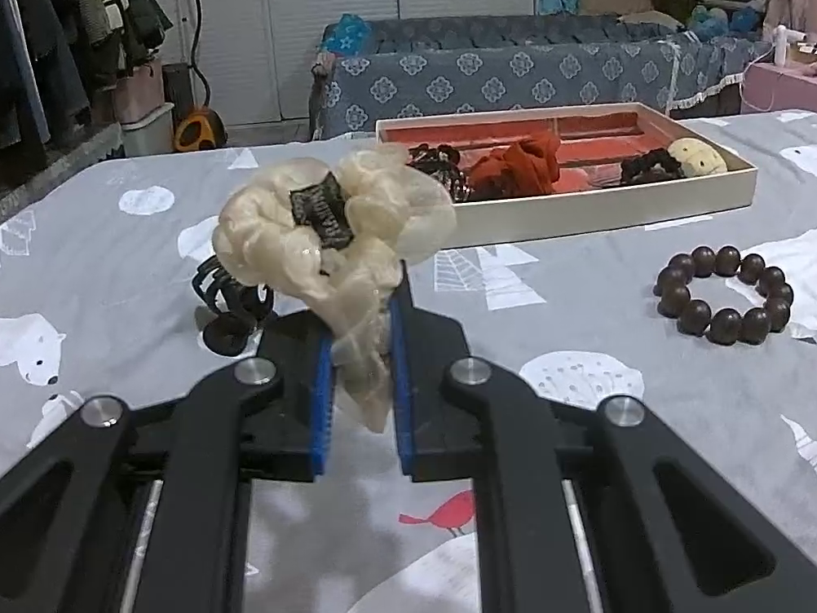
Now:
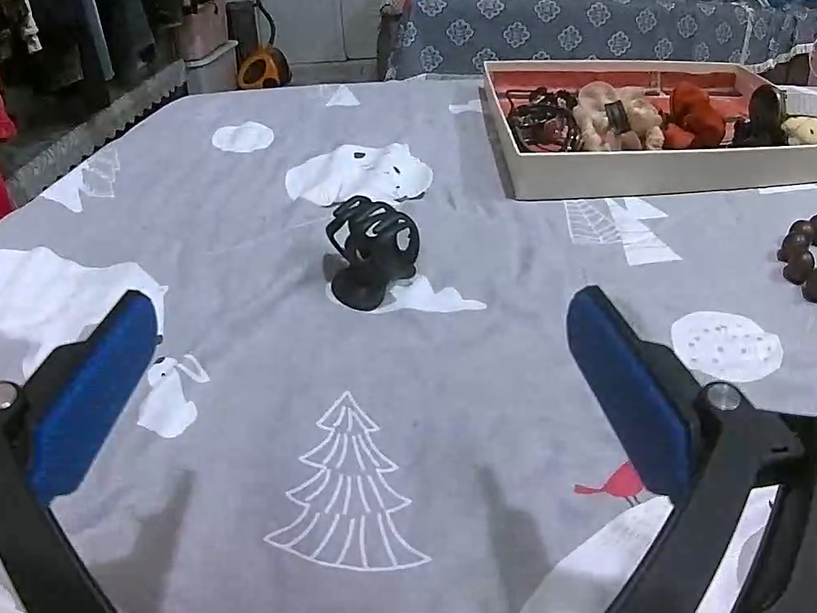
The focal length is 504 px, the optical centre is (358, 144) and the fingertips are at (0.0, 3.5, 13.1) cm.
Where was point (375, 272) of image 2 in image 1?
[237, 322]
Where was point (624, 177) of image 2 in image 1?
[496, 225]
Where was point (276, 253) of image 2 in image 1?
[160, 305]
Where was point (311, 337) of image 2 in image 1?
[178, 378]
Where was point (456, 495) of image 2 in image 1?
[283, 518]
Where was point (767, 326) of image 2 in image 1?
[631, 362]
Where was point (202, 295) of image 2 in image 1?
[93, 342]
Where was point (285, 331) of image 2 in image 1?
[157, 373]
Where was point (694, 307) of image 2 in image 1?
[549, 348]
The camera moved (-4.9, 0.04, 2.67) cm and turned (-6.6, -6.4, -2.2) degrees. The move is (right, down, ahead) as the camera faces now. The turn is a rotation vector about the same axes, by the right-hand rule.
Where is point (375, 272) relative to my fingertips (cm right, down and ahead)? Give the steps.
Match in image 1: (237, 322)
Lens distortion: too large to triangulate
Estimated depth ~ 24.8 cm
Right of the camera ~ 0.9 cm
Down from the camera ~ 6.5 cm
From the fingertips = (right, down, depth) - fingertips = (0.9, 6.5, 24.8) - (0.0, 3.5, 13.1) = (0.9, 3.0, 11.7) cm
Would closing now pinch that exact spot? no
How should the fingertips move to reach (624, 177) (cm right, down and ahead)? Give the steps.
Match in image 1: (496, 225)
Lens distortion: too large to triangulate
Estimated depth ~ 31.0 cm
Right of the camera ~ 18.2 cm
Down from the camera ~ 2.3 cm
From the fingertips = (right, down, depth) - fingertips = (18.2, 2.3, 31.0) - (0.0, 3.5, 13.1) = (18.2, -1.2, 17.9) cm
Would closing now pinch that exact spot? no
